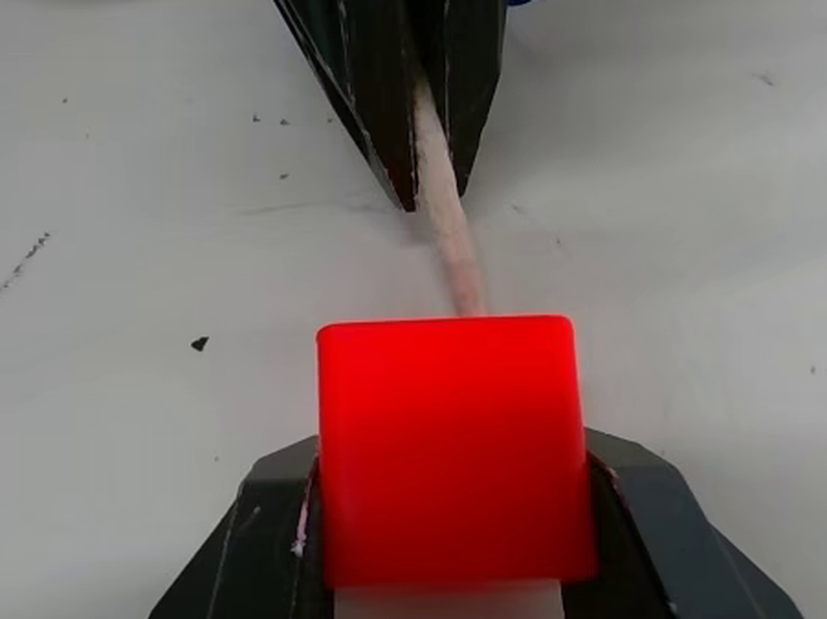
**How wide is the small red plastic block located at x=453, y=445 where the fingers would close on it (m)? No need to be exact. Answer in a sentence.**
The small red plastic block located at x=453, y=445 is roughly 0.03 m across.

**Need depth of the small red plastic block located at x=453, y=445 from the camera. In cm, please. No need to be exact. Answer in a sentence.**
Relative to the camera, the small red plastic block located at x=453, y=445 sits at a depth of 8 cm.

